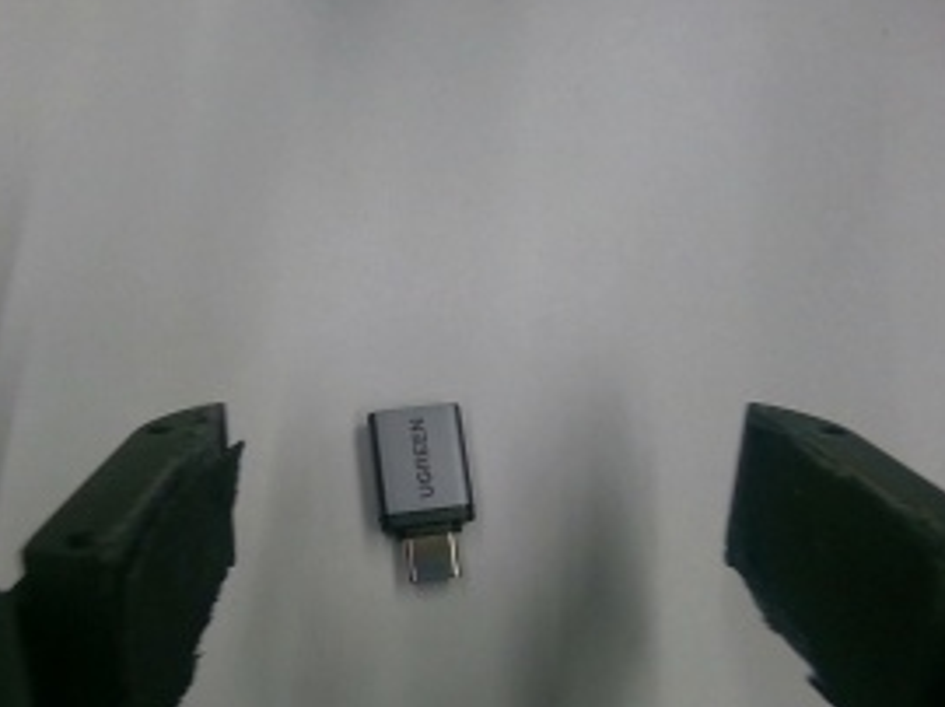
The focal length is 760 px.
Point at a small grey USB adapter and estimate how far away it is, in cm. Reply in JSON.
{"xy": [425, 488], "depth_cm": 11.5}
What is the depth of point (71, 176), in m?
0.131
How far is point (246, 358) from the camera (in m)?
0.126
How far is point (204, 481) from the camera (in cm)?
8.3
